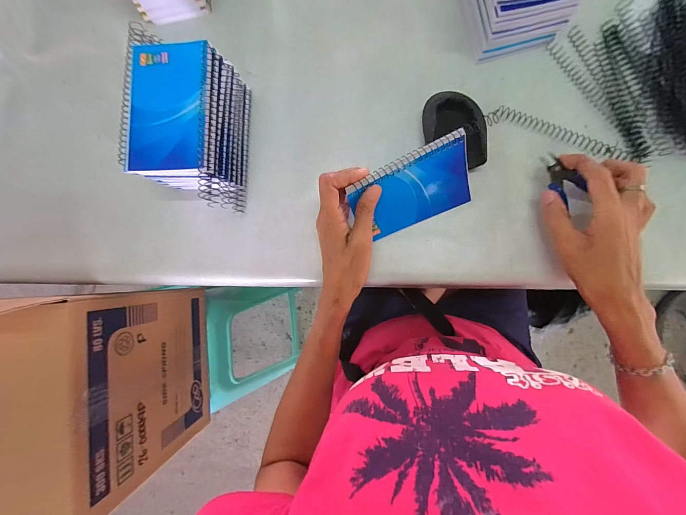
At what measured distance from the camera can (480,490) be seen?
0.178 meters

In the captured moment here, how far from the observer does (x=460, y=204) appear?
0.359 meters

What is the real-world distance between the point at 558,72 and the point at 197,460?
1.426 metres

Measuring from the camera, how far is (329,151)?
1.250ft

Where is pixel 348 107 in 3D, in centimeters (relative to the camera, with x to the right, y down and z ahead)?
(0.7, -18.3, 38.0)

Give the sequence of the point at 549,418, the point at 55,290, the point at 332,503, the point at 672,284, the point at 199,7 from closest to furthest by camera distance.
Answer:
the point at 332,503, the point at 549,418, the point at 672,284, the point at 199,7, the point at 55,290

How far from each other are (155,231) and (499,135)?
43.0 cm

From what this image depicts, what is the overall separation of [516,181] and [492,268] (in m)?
0.104

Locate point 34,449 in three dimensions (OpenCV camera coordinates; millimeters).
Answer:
(-345, 215, 348)

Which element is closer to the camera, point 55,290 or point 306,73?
point 306,73

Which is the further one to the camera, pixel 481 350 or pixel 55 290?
pixel 55 290

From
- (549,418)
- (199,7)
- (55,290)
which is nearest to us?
(549,418)

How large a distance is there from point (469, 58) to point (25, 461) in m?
0.677

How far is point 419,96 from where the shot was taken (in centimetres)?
36.9

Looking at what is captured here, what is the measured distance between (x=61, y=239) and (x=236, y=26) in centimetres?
36.2

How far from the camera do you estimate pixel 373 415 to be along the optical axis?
234mm

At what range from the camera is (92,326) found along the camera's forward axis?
1.258ft

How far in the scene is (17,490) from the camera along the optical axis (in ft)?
1.128

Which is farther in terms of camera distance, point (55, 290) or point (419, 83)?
point (55, 290)

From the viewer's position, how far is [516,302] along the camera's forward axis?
51.7 centimetres

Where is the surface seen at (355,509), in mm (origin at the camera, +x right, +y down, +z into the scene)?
(7, 146, 181)

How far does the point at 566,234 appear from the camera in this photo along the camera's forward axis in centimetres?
30.6

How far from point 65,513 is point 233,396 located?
1.136 ft
